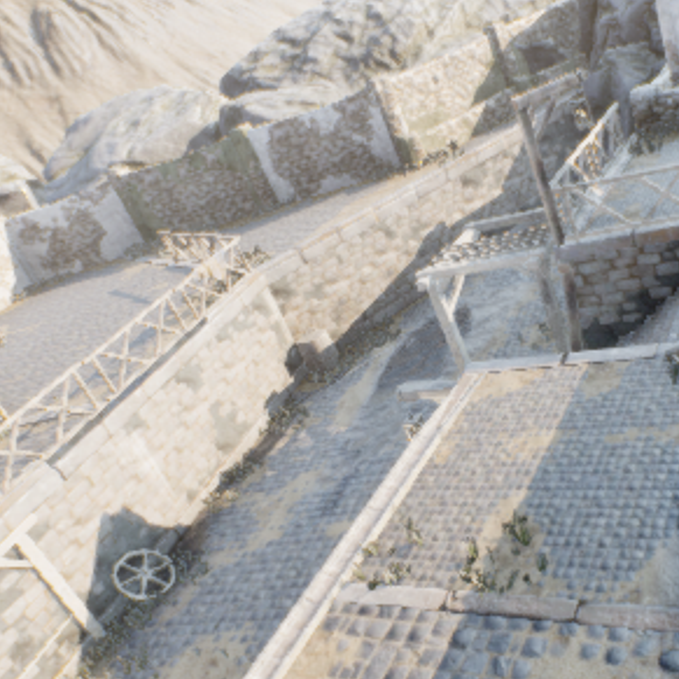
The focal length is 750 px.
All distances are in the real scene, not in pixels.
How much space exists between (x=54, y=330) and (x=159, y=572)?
12460 mm

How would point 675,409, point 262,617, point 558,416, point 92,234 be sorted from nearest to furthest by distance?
point 675,409
point 558,416
point 262,617
point 92,234

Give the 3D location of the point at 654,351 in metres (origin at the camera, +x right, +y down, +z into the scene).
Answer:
(4.42, 0.16, 9.86)

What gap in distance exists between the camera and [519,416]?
32.5ft

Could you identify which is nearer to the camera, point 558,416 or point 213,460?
point 558,416

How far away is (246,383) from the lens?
20.9 meters

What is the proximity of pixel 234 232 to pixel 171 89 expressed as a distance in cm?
1203

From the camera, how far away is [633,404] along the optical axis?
29.5 ft

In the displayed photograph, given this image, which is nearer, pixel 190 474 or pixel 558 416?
pixel 558 416

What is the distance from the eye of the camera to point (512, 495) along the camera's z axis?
845cm

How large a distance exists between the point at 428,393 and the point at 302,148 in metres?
19.2

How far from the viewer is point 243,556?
15.9 meters

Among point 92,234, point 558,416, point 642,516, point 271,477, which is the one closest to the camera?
point 642,516

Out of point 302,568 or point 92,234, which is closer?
point 302,568

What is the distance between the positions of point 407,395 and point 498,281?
12.1 metres

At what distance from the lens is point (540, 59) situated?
30684mm

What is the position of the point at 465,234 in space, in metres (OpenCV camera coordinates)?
(3.34, -2.67, 19.14)

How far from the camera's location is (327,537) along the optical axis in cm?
1514

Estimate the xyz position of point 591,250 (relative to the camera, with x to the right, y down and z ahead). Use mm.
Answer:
(5092, -1775, 14474)

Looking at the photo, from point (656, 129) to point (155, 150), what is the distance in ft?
74.7

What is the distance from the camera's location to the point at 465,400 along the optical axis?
426 inches

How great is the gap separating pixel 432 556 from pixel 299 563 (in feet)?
23.6

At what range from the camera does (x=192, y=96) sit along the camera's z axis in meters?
36.6
